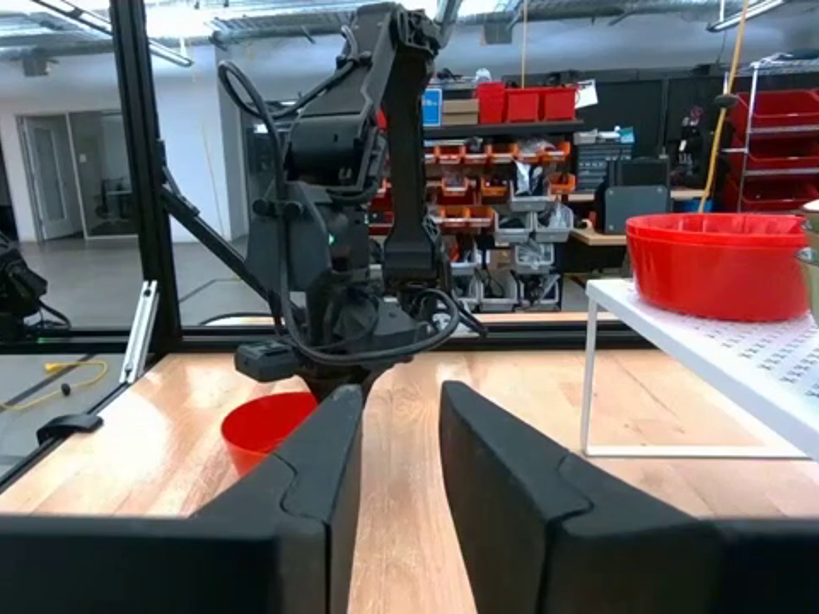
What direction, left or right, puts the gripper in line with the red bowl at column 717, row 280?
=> right
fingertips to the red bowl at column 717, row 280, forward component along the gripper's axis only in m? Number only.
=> 0.218
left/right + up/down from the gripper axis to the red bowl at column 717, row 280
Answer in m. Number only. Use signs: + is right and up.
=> 0.215, -0.043
